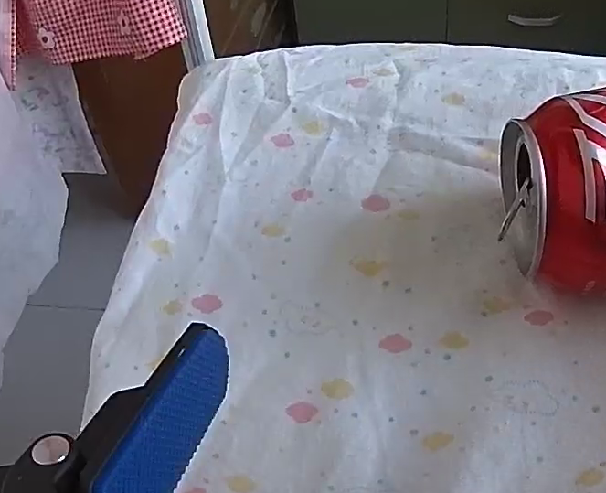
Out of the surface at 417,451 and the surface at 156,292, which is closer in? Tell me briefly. That would be the surface at 417,451.
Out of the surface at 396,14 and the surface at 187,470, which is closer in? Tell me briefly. That would be the surface at 187,470.
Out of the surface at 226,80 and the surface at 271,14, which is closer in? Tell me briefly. That would be the surface at 226,80.
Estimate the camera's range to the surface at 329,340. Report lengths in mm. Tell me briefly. Maybe 188 mm.
